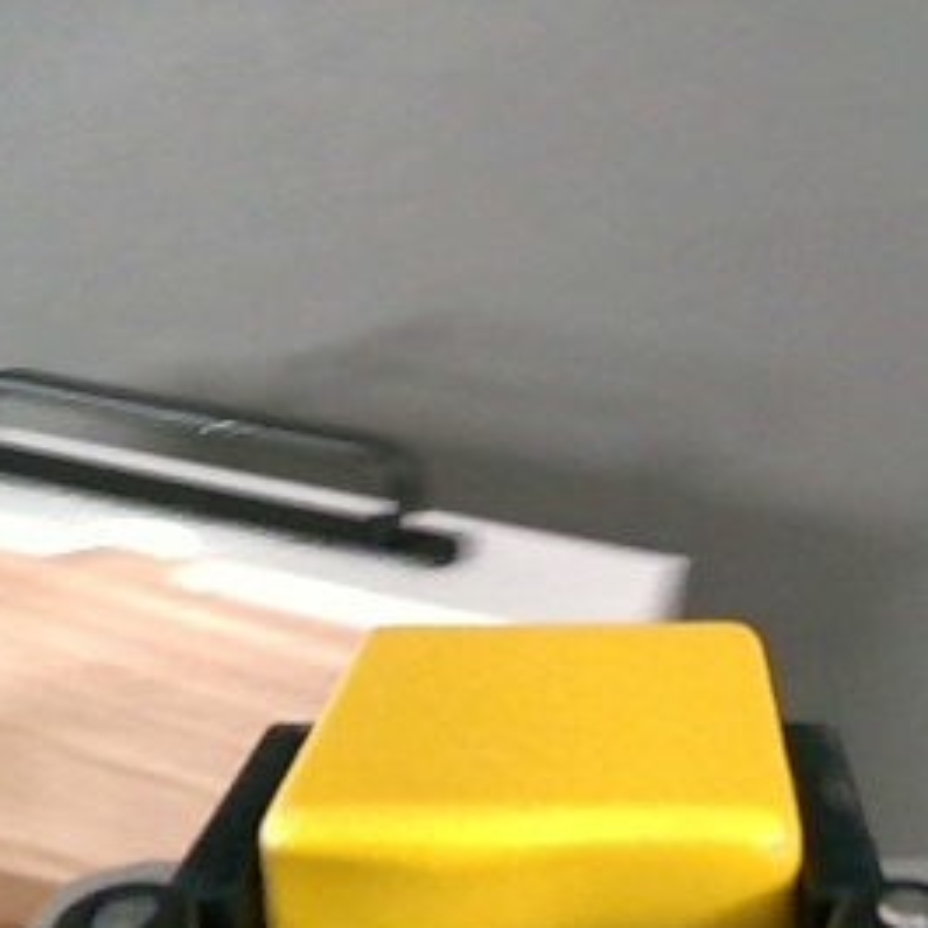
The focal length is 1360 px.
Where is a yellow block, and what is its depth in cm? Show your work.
Location: (527, 838)
Opposite edges: (267, 896), (793, 896)
Span in pixels = 793 − 267 = 526 px
Real span ≈ 4.8 cm
Distance = focal length × real span / span in pixels = 1360 × 4.8 / 526 = 12.4 cm
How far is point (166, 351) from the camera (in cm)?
58.7
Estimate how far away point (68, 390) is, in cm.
52.7
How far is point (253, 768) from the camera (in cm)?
14.7
